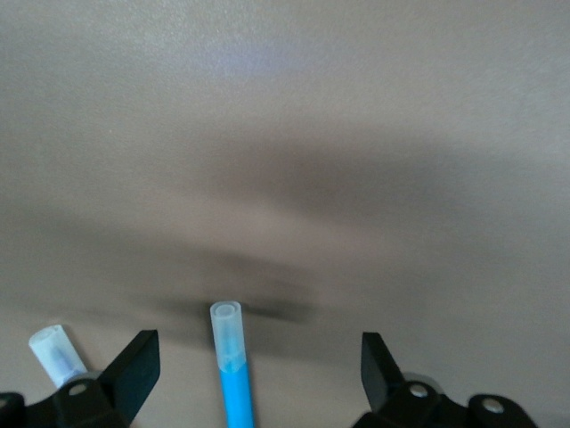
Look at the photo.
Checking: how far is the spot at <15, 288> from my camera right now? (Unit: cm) 17.1 centimetres from the camera.
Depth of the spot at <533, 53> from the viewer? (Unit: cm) Looks like 13.4 centimetres.
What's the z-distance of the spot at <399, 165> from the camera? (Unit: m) About 0.150 metres from the camera.
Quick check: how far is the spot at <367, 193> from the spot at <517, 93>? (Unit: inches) Somewhere around 2.9 inches.
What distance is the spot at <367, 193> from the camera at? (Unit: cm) Roughly 15.4 centimetres.
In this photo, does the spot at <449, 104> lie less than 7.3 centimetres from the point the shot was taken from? no
